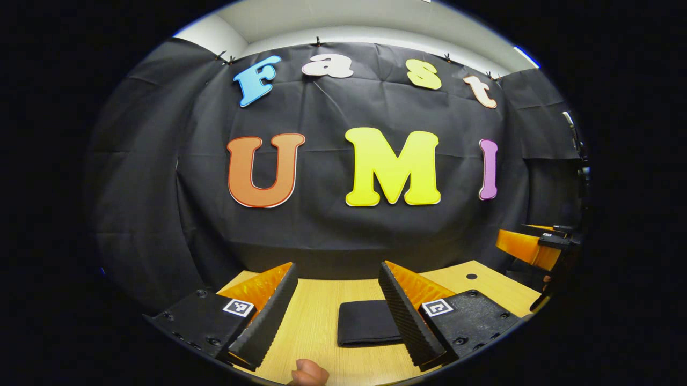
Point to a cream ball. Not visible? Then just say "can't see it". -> can't see it
From the camera, how far is pixel [350, 257]? -> 56.1 centimetres
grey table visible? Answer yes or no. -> no
What's the depth to pixel [364, 207]? -> 55.2 centimetres
The table at [316, 316] — depth? Not visible? Then just say "can't see it". -> 36.8 centimetres
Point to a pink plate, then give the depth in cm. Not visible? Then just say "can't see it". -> can't see it
